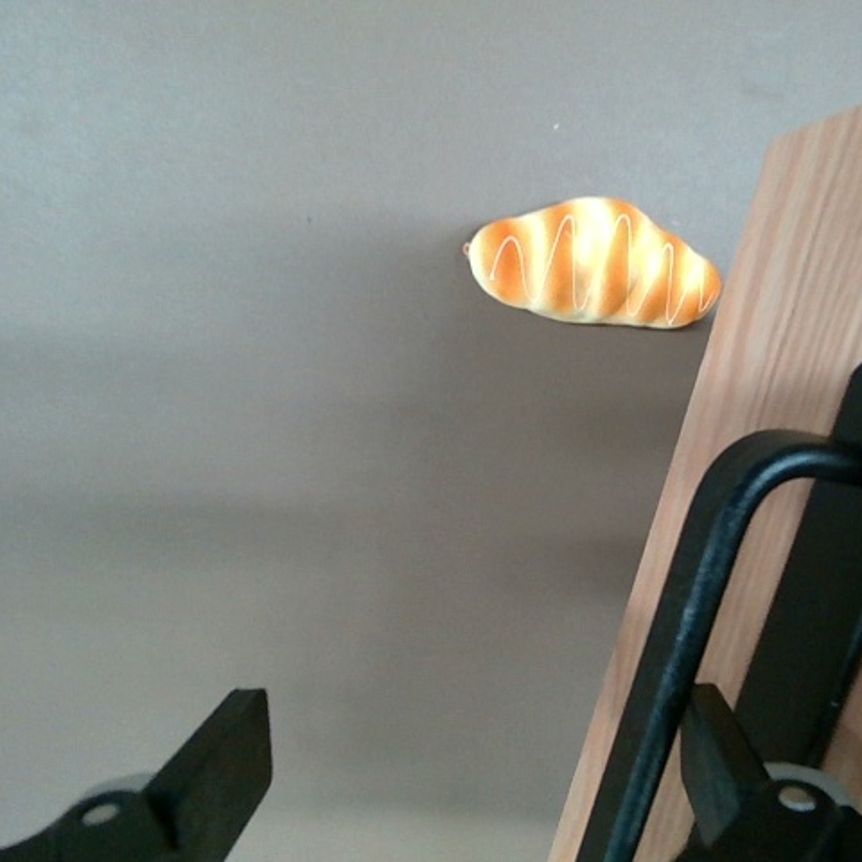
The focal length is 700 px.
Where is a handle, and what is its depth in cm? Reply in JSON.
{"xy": [717, 525], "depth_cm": 13.1}
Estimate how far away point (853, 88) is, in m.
0.38
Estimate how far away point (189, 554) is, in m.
0.38
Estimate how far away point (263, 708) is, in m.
0.15
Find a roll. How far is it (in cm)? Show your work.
Location: (597, 261)
Edge pixels: (463, 252), (716, 269)
Apparent size = √((716 - 463)² + (269 - 252)²) = 254 px
Real size ≈ 13.3 cm
Depth = focal length · real size / apparent size = 700 · 13.3 / 254 = 36.7 cm
